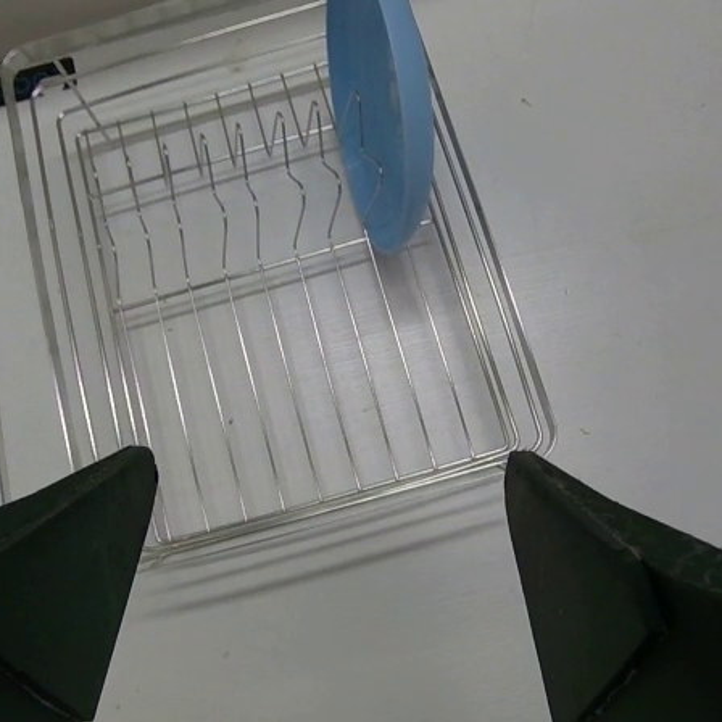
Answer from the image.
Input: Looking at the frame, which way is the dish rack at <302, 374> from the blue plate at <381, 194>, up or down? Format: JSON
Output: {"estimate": "down"}
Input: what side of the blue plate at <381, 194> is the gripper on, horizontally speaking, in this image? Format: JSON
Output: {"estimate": "left"}
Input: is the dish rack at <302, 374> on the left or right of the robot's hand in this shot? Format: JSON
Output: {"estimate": "left"}
